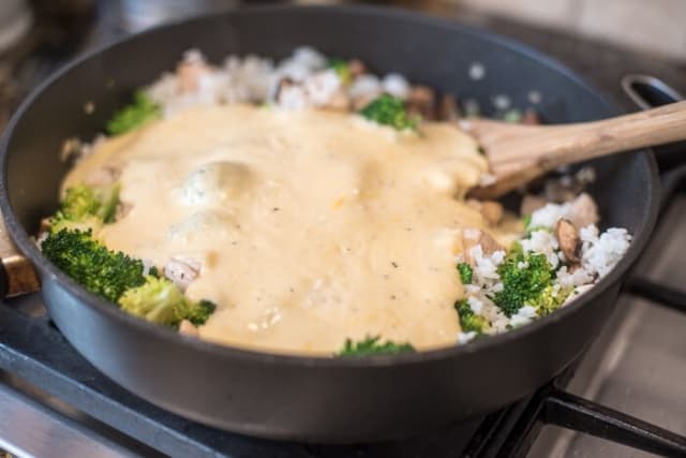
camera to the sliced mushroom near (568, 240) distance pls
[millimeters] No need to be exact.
575 millimeters

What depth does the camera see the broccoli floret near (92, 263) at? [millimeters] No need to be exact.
533 millimeters

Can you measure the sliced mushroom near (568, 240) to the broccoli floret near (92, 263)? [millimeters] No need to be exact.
215 millimeters

